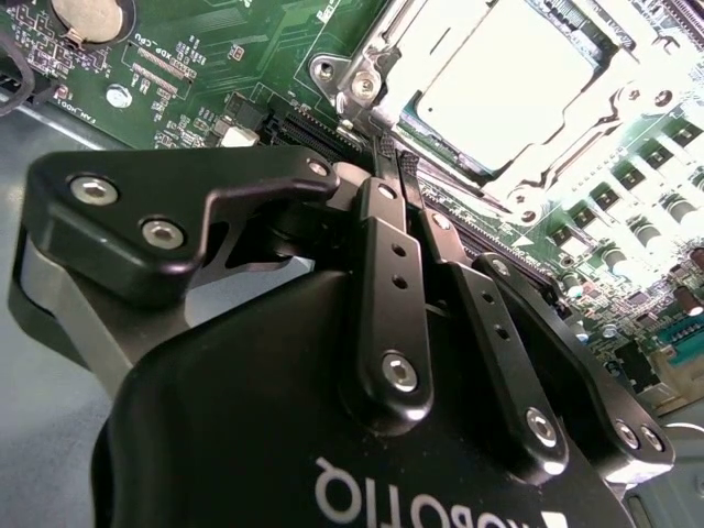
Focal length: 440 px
The estimated depth of point x=422, y=111 from the camera is 136mm.
Point x=690, y=374 sits 198mm from the camera.
From the lens, point x=96, y=74 is about 140mm away.
As the crow flies, point x=663, y=278 to point x=690, y=374 is 50mm.
Of point x=419, y=416 and point x=663, y=278, nearest the camera position is point x=419, y=416.
The direct distance between point x=419, y=416 and point x=96, y=74 works out to 145mm.
The distance separating point x=141, y=341 and point x=422, y=111 is roughly 106mm.
Relative to the camera, point x=141, y=341 sits at a depth of 70mm.
